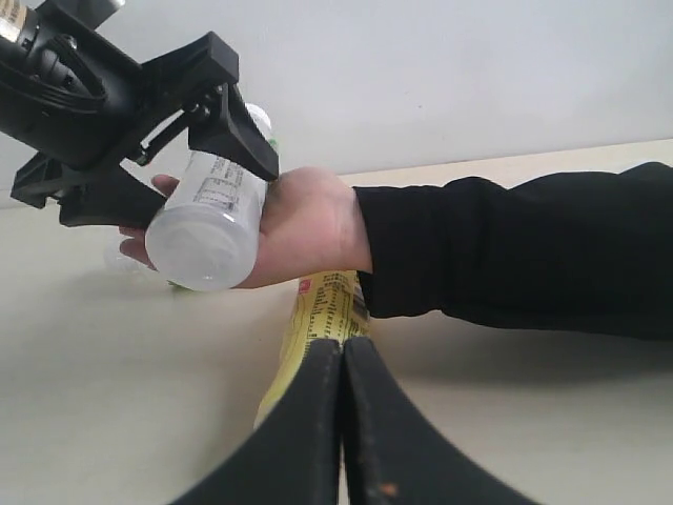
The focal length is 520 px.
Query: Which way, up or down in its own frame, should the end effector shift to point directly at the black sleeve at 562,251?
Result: down
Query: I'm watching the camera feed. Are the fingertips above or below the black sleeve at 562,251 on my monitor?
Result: below
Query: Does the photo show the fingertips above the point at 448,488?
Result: yes
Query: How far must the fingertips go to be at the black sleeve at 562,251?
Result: 21.3 cm
